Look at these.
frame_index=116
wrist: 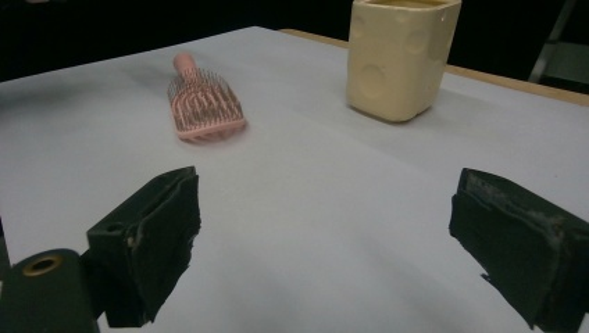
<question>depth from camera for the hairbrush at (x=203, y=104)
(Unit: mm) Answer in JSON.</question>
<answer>{"answer_mm": 320}</answer>
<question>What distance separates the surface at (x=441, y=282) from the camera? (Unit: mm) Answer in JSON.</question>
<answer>{"answer_mm": 170}</answer>
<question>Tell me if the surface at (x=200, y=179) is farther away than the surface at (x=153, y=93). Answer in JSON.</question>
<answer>{"answer": false}</answer>
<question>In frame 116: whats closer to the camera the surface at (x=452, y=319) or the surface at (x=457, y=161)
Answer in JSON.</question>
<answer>{"answer": "surface at (x=452, y=319)"}</answer>
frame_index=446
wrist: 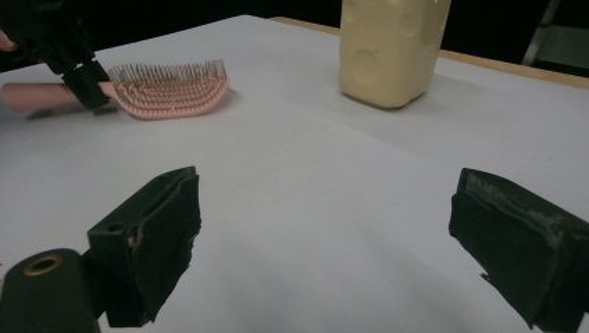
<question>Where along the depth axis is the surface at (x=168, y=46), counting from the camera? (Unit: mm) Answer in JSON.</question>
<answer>{"answer_mm": 510}</answer>
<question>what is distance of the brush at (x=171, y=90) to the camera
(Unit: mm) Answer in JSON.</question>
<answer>{"answer_mm": 333}</answer>
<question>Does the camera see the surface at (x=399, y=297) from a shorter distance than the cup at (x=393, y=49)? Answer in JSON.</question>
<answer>{"answer": true}</answer>
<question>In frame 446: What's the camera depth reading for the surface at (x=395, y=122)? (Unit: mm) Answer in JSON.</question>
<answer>{"answer_mm": 291}</answer>
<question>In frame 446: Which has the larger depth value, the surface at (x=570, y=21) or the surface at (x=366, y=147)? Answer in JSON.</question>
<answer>{"answer": "surface at (x=570, y=21)"}</answer>
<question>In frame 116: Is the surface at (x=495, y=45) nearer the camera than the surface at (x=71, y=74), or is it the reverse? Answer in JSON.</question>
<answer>{"answer": "surface at (x=71, y=74)"}</answer>
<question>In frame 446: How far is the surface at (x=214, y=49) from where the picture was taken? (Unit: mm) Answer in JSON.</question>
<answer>{"answer_mm": 492}</answer>
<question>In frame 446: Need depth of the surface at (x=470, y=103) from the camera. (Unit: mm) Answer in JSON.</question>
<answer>{"answer_mm": 314}</answer>
